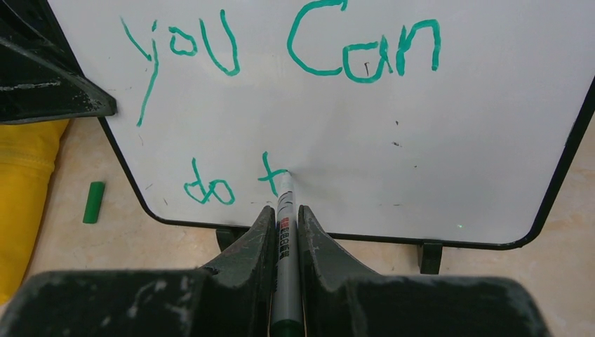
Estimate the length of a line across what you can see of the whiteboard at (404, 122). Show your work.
Actual size ≈ 29.3 cm
Opposite edges: (107, 122), (573, 122)
Size in pixels = 573 − 107 = 466 px
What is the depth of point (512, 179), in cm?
17.9
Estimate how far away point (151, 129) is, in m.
0.220
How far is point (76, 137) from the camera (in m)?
0.344
